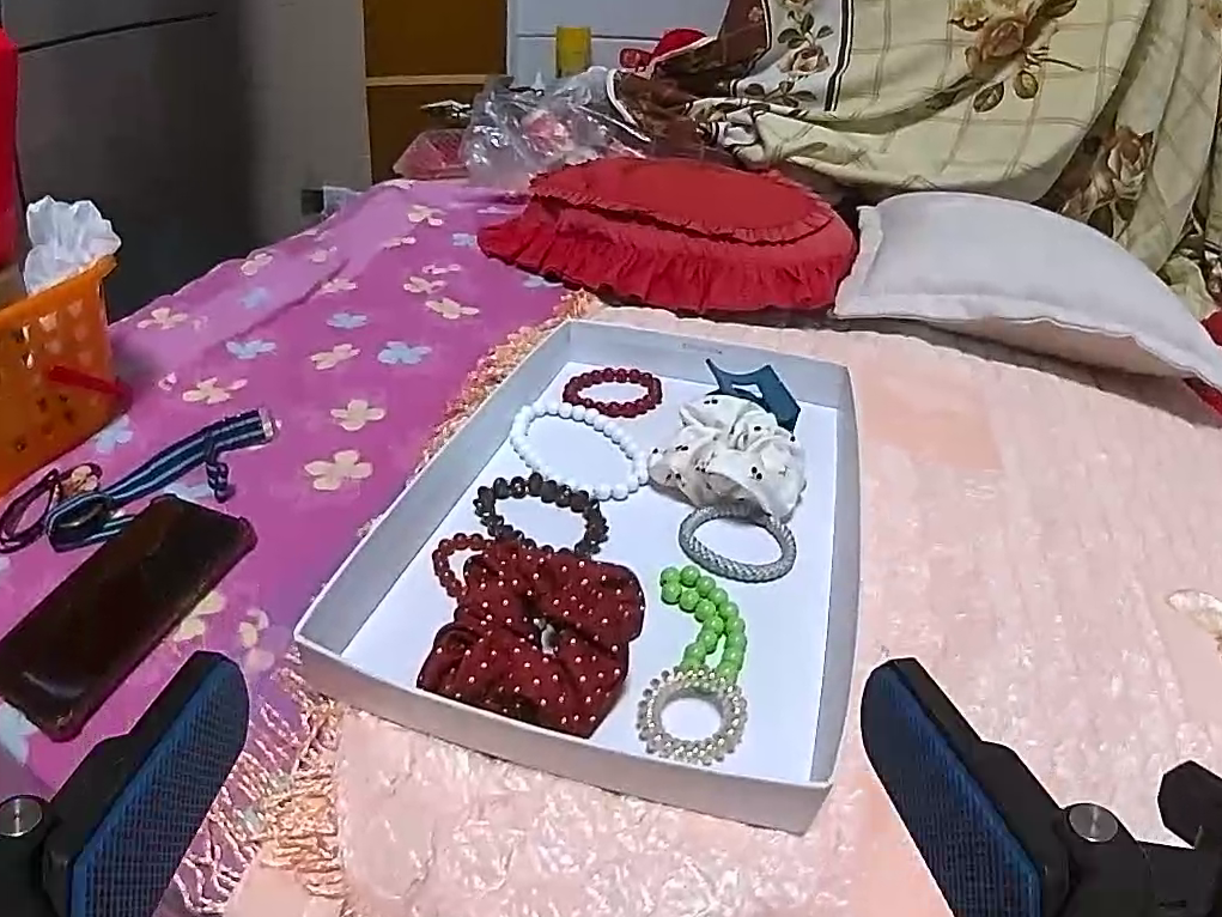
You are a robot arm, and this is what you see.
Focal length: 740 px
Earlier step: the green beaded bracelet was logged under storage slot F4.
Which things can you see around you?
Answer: I can see a shallow white box of bracelets and scrunchies, a dark phone, a striped strap, an orange basket, and red and white cushions on a bed.
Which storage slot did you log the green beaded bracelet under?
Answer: Slot F4
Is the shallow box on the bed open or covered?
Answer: It is open at the top.
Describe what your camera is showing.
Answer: My two gripper jaws are reaching over a bed where a shallow white box holds beaded bracelets, scrunchies and a blue hair clip, with cushions behind it.
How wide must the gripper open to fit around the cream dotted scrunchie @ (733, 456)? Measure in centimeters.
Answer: 7.5 cm.
